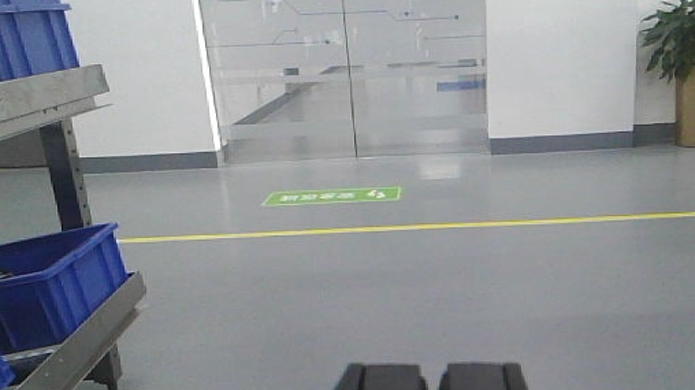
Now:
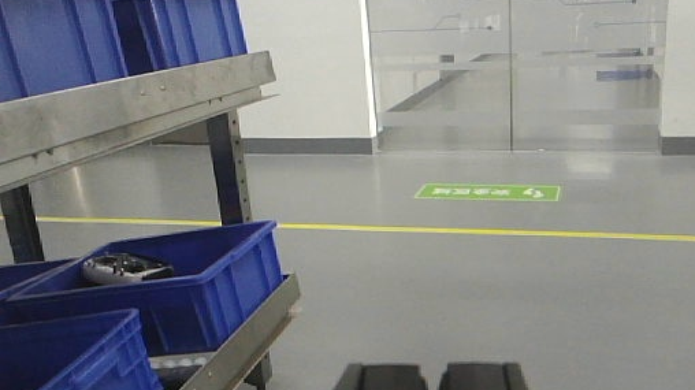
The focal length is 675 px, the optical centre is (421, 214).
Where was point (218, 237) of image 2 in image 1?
[59, 241]
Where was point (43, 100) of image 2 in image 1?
out of view
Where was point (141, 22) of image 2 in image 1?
out of view
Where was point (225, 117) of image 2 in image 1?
[60, 127]
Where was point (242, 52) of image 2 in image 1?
[75, 66]
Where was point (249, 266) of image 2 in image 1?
[93, 264]
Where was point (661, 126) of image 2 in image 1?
[488, 129]
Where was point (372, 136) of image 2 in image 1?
[217, 149]
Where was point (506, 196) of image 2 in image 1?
[351, 198]
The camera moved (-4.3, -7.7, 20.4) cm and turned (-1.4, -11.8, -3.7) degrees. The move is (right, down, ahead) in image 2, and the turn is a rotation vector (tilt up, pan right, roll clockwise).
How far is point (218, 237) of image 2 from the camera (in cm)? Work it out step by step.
In image 1: (59, 241)
Lens distortion: small
With the camera's turn undone = (59, 241) rotated by (1.4, 11.8, 3.7) degrees = (222, 206)
Shift in y = 206 - 237 = -31 px
Pixels from centre = 206 - 214 = -8 px
Depth = (focal length * move down - pixels from centre * move ahead) / shift = (675 * (-7.7) - (-8) * 20.4) / (-31) = (-5197.5 - (-163.2)) / (-31) = -5034.3 / (-31) = 162.4 cm
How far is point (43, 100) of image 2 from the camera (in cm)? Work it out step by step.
In image 1: out of view, so can't triangulate
Estimated depth ~ 87.1 cm
